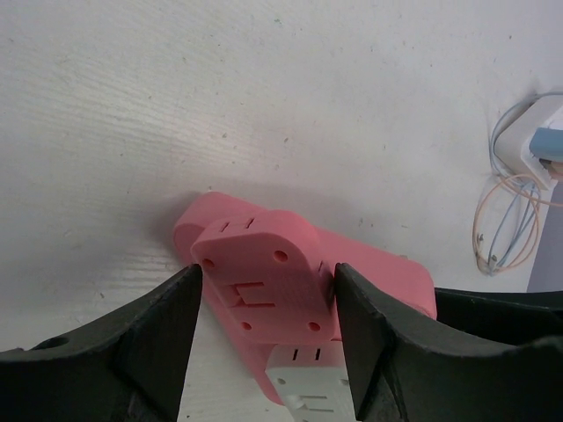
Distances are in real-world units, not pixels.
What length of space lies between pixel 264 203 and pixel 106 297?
10.3cm

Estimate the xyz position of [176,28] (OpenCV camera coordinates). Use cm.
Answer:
(-5.6, -9.3, 17.1)

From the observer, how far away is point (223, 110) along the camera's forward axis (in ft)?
0.633

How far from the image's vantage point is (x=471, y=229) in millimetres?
403

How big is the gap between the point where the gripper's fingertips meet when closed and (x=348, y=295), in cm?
4.2

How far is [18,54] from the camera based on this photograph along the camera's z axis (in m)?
0.137

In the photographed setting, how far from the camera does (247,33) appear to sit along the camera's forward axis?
19.4cm

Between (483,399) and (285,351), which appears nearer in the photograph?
(483,399)

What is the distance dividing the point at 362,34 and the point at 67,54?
191mm

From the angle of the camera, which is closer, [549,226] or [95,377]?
[95,377]

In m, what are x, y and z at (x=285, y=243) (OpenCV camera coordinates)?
(-0.001, 0.011, 0.126)

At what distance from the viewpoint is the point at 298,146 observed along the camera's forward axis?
0.753 feet

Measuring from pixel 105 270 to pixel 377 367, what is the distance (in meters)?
0.142

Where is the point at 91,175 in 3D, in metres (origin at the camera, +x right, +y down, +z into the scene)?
(-0.092, -0.018, 0.160)

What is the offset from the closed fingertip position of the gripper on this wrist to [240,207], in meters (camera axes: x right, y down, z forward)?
(-0.015, -0.028, 0.024)

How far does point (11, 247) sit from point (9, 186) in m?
0.026

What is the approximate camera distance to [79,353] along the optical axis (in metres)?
0.063

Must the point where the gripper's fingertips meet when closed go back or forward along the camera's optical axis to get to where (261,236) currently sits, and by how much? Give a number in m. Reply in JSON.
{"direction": "back", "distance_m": 0.021}

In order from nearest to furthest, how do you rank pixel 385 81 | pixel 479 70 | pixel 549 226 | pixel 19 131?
pixel 19 131 < pixel 385 81 < pixel 479 70 < pixel 549 226

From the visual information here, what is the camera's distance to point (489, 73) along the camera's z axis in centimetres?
36.7

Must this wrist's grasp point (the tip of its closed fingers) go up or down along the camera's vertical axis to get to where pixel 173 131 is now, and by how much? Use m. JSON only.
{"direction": "up", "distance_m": 0.068}

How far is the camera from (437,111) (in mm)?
321

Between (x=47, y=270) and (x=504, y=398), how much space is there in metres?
0.177

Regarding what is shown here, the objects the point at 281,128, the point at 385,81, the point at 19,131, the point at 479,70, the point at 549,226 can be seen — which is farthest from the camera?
the point at 549,226

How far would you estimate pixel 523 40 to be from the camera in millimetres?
403

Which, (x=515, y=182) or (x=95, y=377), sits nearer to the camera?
(x=95, y=377)
